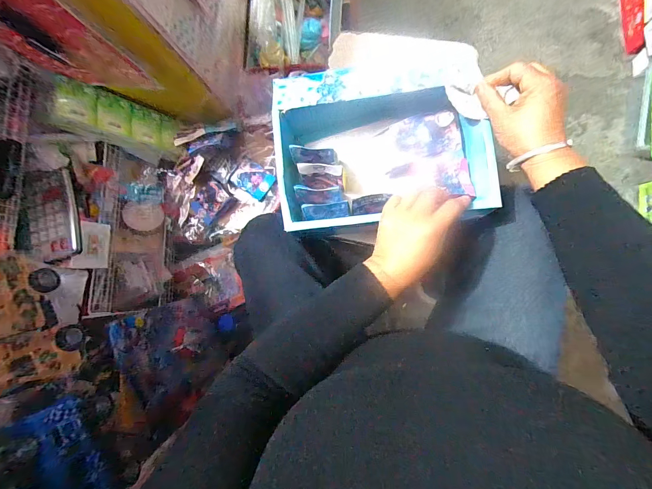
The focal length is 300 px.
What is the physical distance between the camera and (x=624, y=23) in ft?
2.653

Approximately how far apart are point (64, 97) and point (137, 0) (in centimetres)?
22.7

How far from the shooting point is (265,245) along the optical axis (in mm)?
464

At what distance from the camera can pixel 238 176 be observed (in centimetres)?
60.3

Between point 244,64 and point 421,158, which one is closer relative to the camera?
point 421,158

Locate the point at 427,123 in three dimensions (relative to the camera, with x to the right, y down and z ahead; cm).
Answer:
(14.5, -17.3, 42.8)

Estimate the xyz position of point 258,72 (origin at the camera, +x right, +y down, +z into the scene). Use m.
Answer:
(-0.147, -0.376, 0.653)

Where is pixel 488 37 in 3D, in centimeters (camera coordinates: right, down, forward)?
(47.9, -60.8, 88.2)

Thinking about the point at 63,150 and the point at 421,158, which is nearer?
the point at 421,158

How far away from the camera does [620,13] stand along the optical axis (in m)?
0.813

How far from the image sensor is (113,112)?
52.7 centimetres

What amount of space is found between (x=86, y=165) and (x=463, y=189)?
0.631 metres

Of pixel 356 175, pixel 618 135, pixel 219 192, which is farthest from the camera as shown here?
pixel 618 135

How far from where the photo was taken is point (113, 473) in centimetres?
33.7

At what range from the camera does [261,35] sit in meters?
0.645

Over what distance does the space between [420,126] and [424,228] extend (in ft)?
0.585

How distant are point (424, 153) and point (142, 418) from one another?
1.756 feet

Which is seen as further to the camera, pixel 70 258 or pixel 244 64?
pixel 244 64

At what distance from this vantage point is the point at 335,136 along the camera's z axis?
0.467m

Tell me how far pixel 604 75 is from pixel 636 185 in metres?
0.321

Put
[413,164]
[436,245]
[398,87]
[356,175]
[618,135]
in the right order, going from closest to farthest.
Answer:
[436,245] → [398,87] → [413,164] → [356,175] → [618,135]

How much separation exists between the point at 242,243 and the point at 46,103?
375mm

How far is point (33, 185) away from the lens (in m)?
0.459
